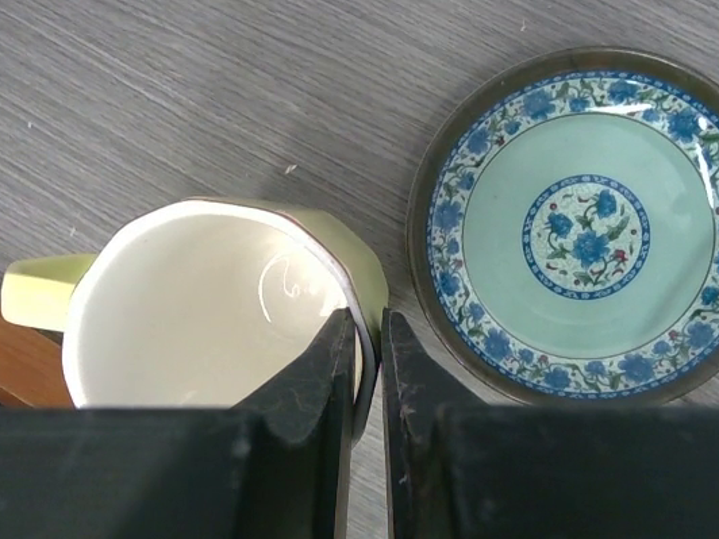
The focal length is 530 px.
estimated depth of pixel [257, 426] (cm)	4.1
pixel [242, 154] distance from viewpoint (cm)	24.7
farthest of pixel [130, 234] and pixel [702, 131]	pixel [702, 131]
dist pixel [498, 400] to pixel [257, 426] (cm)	21.6
